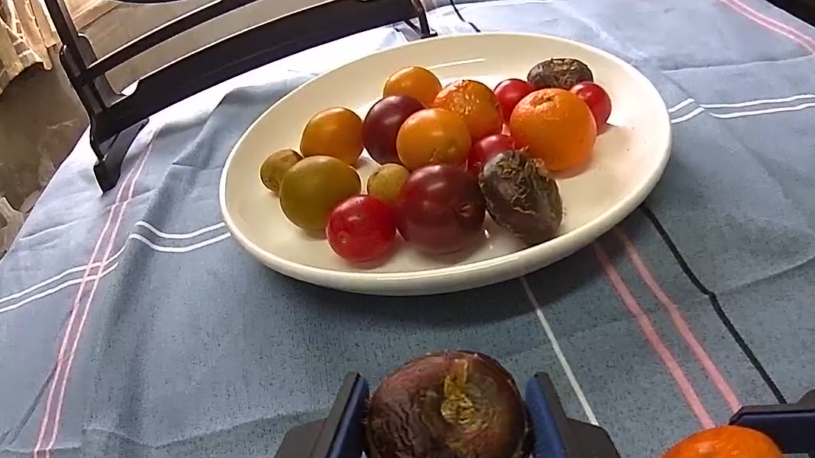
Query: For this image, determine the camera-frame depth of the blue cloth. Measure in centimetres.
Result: ~19.9 cm
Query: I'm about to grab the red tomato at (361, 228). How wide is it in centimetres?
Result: ~3.0 cm
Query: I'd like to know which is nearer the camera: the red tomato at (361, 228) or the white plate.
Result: The red tomato
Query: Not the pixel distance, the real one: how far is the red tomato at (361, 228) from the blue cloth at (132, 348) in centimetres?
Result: ~13.7 cm
